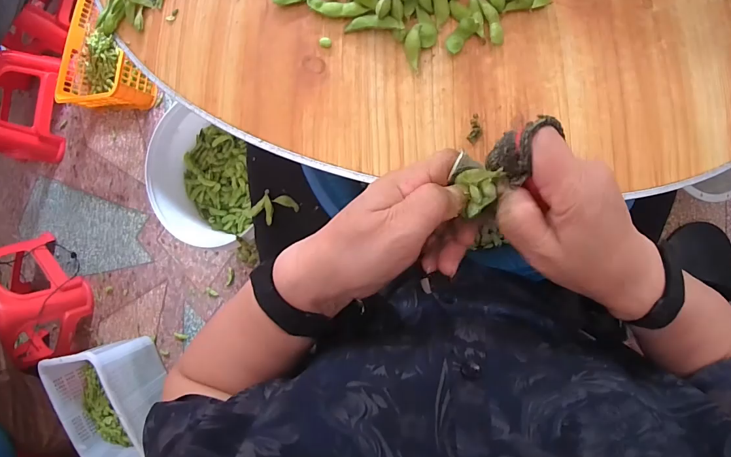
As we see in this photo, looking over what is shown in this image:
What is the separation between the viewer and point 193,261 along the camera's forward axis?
114.5 cm

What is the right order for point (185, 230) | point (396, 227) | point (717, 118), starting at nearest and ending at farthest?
point (396, 227) < point (717, 118) < point (185, 230)

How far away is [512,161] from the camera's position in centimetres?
20.9

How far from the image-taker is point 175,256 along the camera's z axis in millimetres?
1151

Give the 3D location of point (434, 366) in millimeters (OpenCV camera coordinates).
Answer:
(39, 84, 230)

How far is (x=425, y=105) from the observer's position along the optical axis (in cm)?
28.2

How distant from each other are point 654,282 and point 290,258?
233 mm

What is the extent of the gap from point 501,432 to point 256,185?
412 mm

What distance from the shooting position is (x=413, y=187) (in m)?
0.229

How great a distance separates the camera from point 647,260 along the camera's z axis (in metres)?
0.206

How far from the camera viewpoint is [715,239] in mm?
900

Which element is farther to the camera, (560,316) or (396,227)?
(560,316)

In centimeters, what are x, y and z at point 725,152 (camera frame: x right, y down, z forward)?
(32.2, -6.2, 24.8)

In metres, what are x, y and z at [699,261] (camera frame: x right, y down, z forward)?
(1.006, 0.130, 0.909)

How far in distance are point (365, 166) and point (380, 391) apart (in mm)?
157

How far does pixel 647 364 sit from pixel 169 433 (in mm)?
356

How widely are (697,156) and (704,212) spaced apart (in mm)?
999

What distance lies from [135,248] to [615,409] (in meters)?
1.343

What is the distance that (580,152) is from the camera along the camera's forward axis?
26.8 centimetres

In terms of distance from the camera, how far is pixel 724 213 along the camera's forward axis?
90.2 centimetres

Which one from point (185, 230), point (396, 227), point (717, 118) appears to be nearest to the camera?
point (396, 227)
